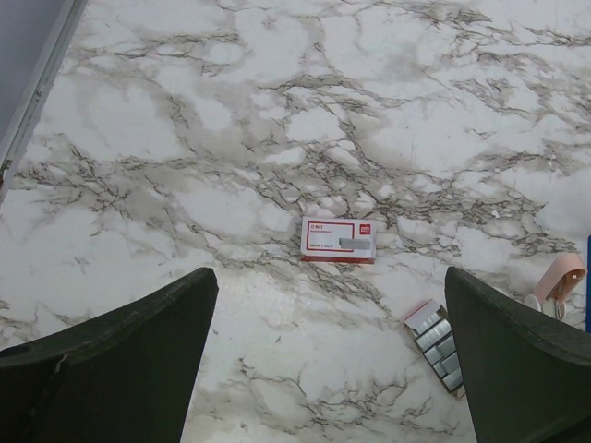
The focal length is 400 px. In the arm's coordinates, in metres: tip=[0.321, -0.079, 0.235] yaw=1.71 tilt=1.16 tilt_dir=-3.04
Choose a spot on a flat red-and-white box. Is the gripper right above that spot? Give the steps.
Flat red-and-white box: pixel (339, 240)
Where the gripper would land: (318, 316)
Gap right in the picture ≈ 0.017 m
Gap up in the picture ≈ 0.066 m
Picture right, in the arm's axes = (cos(yaw), sin(yaw)) = (cos(1.71), sin(1.71)) = (-0.139, 0.990)
Picture up, in the arm's axes = (-sin(yaw), cos(yaw)) = (-0.990, -0.139)
Move = gap right * picture right + gap up * picture up = 0.017 * (-0.139, 0.990) + 0.066 * (-0.990, -0.139) = (-0.068, 0.008) m
Target = tip + move = (0.321, -0.079) + (-0.068, 0.008) = (0.253, -0.071) m
Length of the move = sqrt((-0.068)^2 + 0.008^2) = 0.068 m
Lined up (within 0.02 m)? 0.068 >= 0.02, so no
